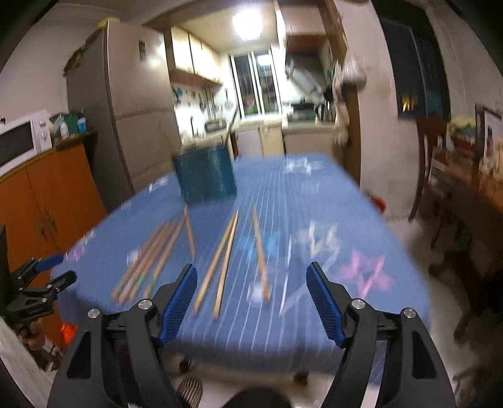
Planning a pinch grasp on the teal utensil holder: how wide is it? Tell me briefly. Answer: Something like 14 centimetres.
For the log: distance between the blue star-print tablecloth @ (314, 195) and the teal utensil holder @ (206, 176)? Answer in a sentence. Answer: It's about 26 centimetres.
